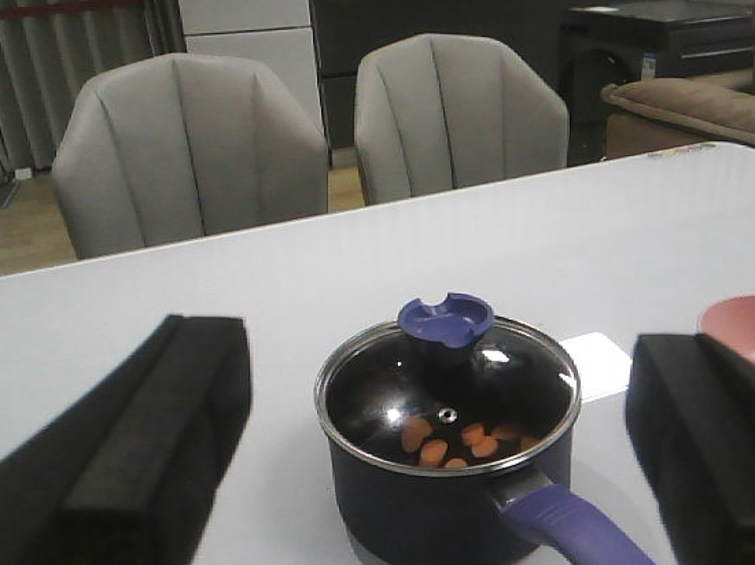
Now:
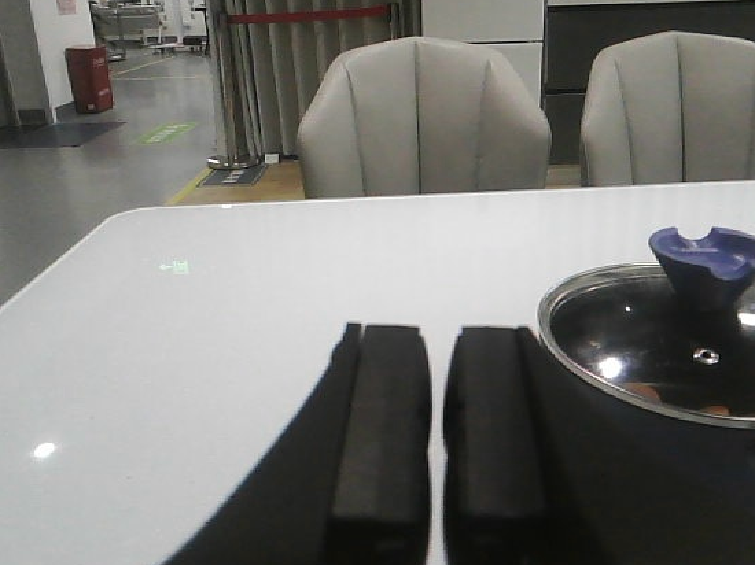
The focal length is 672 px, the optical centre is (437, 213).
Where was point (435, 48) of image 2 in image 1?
[196, 66]
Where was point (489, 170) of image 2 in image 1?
[271, 185]
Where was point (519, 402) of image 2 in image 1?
on the gripper
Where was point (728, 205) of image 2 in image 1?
[483, 210]
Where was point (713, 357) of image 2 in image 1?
[452, 414]
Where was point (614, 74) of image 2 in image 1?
[379, 81]
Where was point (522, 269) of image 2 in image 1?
[308, 310]
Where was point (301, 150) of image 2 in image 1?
[59, 187]
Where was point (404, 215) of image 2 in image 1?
[186, 266]
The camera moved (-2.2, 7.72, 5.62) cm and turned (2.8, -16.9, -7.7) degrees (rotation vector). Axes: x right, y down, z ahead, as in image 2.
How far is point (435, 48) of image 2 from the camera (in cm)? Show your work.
In image 1: (196, 66)
Lens distortion: small
Without the rotation = (196, 66) rotated by (-2.8, 16.9, 7.7) degrees = (422, 91)
Disparity in y = 91 - 48 = 43 px
Pixels from centre = 91 - 213 = -122 px
Depth = (focal length × move down - pixels from centre × move ahead) / disparity = (672 × 7.72 - (-122) × 5.62) / 43 = (5187.84 - (-685.64)) / 43 = 5873.48 / 43 = 136.6 cm
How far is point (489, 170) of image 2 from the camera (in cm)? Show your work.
In image 1: (271, 185)
Lens distortion: small
Without the rotation = (271, 185) rotated by (-2.8, 16.9, 7.7) degrees = (475, 210)
Disparity in y = 210 - 170 = 40 px
Pixels from centre = 210 - 213 = -3 px
Depth = (focal length × move down - pixels from centre × move ahead) / disparity = (672 × 7.72 - (-3) × 5.62) / 40 = (5187.84 - (-16.86)) / 40 = 5204.7 / 40 = 130.1 cm
